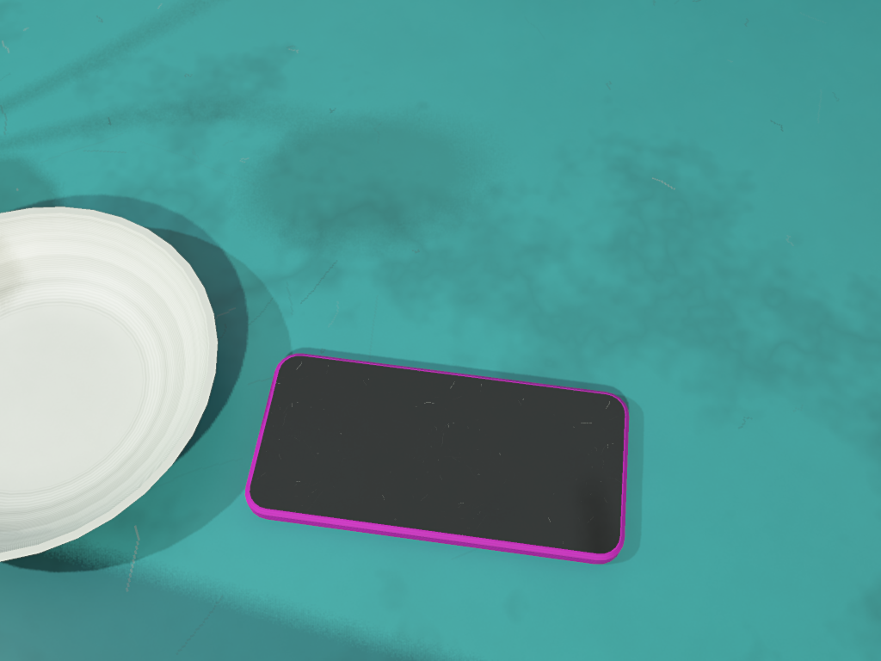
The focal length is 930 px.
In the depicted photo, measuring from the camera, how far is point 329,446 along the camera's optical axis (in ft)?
1.169

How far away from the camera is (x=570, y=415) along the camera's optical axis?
0.364 metres

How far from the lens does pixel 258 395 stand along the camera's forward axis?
1.233 feet

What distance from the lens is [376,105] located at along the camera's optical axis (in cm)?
45.5

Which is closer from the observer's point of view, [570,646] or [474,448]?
[570,646]

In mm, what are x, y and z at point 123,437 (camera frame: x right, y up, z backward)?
(-123, -42, -361)

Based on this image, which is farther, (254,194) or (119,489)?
(254,194)

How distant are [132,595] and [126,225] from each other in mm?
148

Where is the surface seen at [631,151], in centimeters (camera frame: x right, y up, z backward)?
(9.1, 8.5, -44.3)

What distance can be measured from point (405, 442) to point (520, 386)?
5.1 cm

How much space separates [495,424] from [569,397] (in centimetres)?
3.2

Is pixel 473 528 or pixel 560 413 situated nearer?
pixel 473 528

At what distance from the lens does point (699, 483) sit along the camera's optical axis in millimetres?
360

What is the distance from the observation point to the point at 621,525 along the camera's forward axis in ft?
1.124

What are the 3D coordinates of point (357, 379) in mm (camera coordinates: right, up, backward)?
(-33, -20, -371)

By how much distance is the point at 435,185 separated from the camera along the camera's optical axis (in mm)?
431

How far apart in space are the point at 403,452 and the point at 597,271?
12.2 centimetres

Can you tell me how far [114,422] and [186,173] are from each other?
0.421 ft

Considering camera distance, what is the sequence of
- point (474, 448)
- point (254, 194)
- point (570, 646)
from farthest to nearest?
point (254, 194) → point (474, 448) → point (570, 646)

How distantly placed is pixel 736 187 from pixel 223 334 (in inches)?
9.55

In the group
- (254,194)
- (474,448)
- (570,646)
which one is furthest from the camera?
(254,194)

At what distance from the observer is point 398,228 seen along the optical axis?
418 millimetres

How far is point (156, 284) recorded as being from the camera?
0.383m
